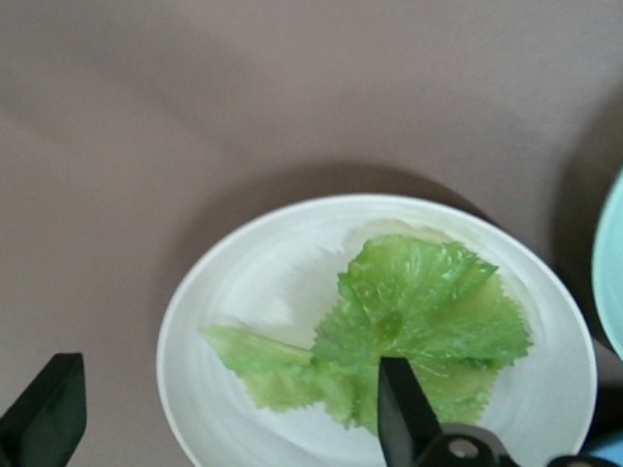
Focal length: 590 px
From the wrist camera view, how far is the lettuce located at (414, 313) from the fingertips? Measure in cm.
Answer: 15.3 cm
